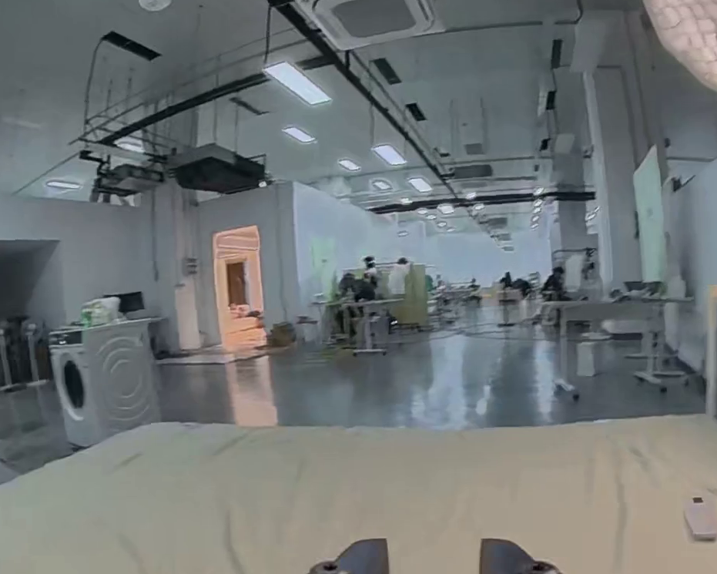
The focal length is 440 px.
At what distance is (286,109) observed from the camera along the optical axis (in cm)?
814.1

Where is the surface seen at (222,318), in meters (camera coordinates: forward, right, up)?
(8.224, -2.631, -0.542)

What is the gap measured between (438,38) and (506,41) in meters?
1.125

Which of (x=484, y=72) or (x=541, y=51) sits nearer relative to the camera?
(x=541, y=51)

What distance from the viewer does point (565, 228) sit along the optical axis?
7137mm

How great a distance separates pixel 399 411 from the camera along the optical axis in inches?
127.23

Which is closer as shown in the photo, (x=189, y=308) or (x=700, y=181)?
(x=700, y=181)

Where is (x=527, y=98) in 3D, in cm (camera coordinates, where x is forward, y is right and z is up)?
(772.7, 313.3, 382.2)

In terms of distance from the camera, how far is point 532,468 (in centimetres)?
83.4

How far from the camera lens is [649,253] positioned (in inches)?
145.22

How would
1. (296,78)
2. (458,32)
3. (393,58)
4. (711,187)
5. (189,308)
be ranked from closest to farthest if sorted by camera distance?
(711,187) → (296,78) → (458,32) → (393,58) → (189,308)

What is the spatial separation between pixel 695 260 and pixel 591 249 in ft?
13.410

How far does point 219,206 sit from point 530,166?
597.5 centimetres

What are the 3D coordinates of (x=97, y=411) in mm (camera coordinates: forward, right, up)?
(2529, -1764, -736)

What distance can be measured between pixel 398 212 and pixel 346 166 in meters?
1.391

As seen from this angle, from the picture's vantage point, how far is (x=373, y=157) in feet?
27.242

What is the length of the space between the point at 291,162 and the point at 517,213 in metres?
4.434

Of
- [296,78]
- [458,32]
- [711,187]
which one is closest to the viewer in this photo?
[711,187]

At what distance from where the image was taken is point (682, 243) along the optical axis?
3.337m

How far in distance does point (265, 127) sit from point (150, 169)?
233.1cm

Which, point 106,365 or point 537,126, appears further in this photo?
point 537,126

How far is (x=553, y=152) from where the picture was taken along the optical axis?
7.234 m

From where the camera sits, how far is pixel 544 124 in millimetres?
7563
